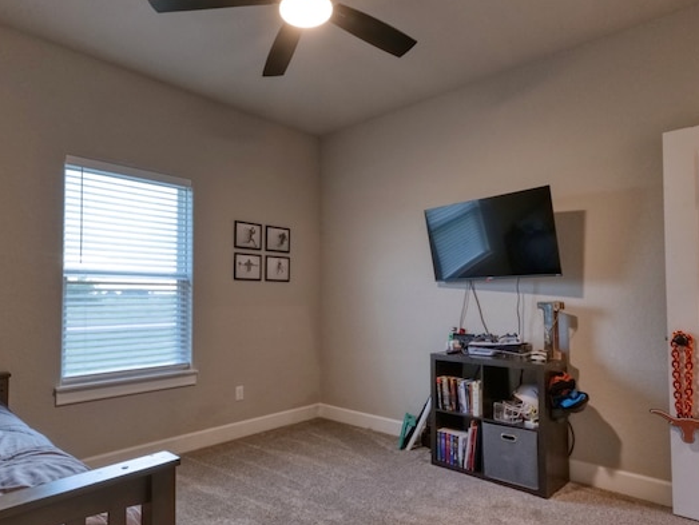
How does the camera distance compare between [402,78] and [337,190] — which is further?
[337,190]

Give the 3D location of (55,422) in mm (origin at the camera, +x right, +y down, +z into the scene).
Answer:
(-1776, 968, 2673)

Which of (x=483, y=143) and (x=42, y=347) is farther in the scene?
(x=483, y=143)

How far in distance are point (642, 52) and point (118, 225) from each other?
3384mm

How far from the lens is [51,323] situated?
2707 mm

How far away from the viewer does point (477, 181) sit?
135 inches

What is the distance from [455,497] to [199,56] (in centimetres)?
312

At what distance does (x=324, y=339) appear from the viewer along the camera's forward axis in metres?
4.35

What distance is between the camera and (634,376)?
2.69 m

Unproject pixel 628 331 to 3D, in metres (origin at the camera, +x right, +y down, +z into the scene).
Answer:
(1.61, 0.41, 2.73)

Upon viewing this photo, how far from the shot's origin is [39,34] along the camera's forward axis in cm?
273

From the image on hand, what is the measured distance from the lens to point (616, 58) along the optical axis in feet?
9.45

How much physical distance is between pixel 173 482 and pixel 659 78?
3152 millimetres

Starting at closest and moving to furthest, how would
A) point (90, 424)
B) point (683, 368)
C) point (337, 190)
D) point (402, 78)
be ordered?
point (683, 368)
point (90, 424)
point (402, 78)
point (337, 190)

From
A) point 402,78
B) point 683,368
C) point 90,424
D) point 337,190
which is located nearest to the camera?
point 683,368

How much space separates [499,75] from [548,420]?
232 centimetres

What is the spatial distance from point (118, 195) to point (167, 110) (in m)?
0.76

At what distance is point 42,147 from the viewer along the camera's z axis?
2735 millimetres

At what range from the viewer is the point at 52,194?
9.06ft

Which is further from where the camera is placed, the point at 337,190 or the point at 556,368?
the point at 337,190

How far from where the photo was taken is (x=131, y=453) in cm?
299

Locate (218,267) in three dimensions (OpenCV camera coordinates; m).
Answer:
(-1.03, 0.04, 3.59)

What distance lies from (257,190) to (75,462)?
279 centimetres
